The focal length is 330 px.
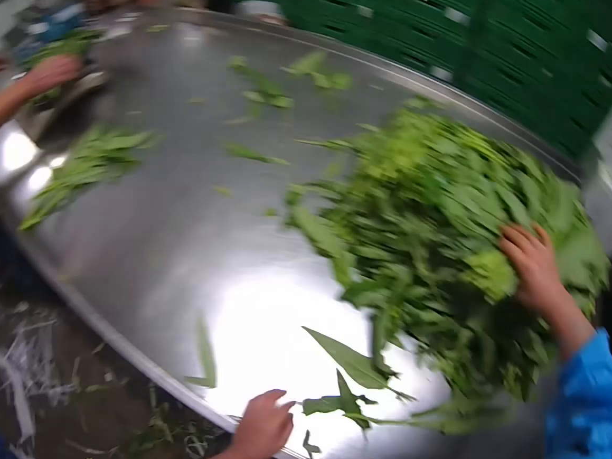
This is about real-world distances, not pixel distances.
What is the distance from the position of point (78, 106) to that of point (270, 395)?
0.971 meters

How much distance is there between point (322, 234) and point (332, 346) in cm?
22.4

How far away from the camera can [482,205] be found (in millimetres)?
479

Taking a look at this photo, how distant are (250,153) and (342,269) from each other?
34.9cm

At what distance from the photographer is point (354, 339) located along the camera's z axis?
602 mm

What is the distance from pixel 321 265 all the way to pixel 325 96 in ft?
1.686

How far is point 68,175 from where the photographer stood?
2.196 ft

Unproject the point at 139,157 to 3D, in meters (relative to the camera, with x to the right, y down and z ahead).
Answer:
(-0.410, -0.177, 0.714)

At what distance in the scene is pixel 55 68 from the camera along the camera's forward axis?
1.843ft

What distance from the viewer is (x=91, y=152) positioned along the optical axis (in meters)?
0.706

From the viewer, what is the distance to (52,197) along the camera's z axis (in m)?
0.618

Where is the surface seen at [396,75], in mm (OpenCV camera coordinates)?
(313, -483, 945)

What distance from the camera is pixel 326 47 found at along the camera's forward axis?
3.294 ft

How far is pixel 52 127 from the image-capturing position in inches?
29.81

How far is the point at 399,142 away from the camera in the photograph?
0.536 metres

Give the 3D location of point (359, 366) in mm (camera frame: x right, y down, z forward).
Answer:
(106, 248, 548)
